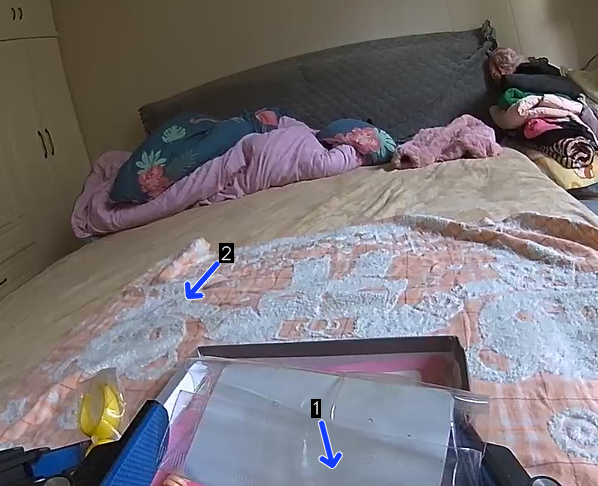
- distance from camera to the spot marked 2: 0.70 m
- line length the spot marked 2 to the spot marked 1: 0.66 m
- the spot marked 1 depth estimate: 0.08 m
